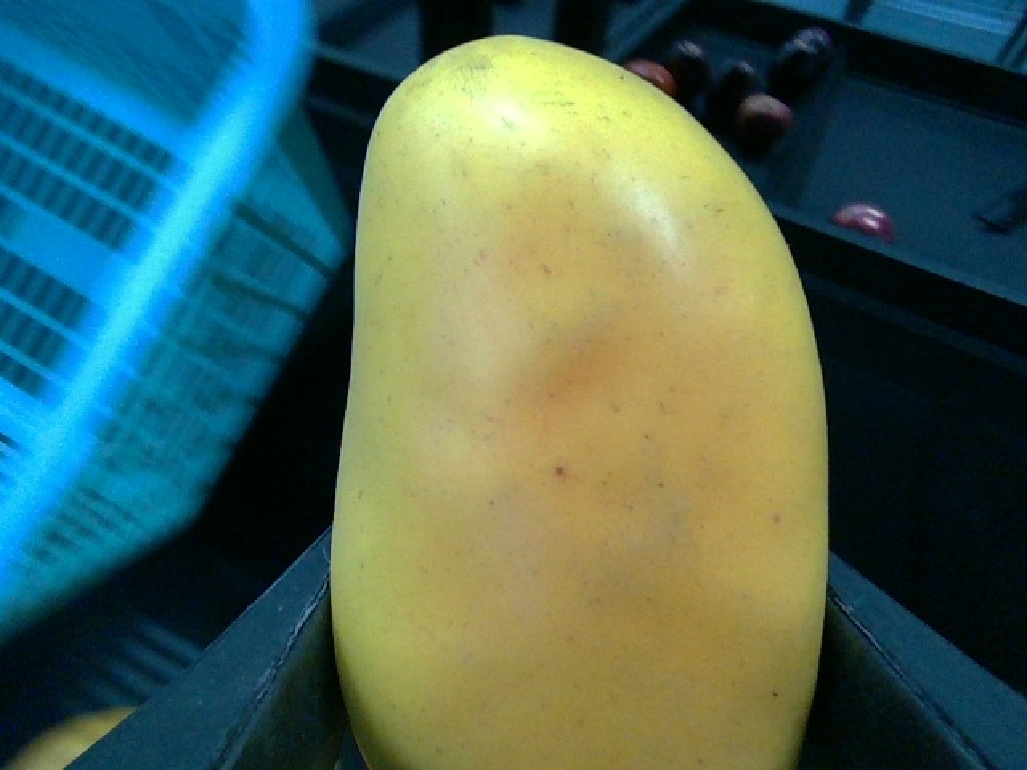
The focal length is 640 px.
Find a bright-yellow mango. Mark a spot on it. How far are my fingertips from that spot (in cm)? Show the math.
Where the fingertips would meet: pixel (564, 536), depth ≈ 10.0 cm
Bright-yellow mango: pixel (578, 433), depth ≈ 6.2 cm
Ahead = object depth - fingertip depth = 6.2 - 10.0 = -3.8 cm
Right of the fingertips ≈ -0.2 cm
Down from the fingertips ≈ -1.8 cm
Distance = sqrt(ahead^2 + right^2 + down^2) = sqrt((-3.8)^2 + (-0.2)^2 + (-1.8)^2) = 4.2 cm
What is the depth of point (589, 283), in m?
0.06
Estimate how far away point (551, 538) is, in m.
0.06
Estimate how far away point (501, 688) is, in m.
0.06
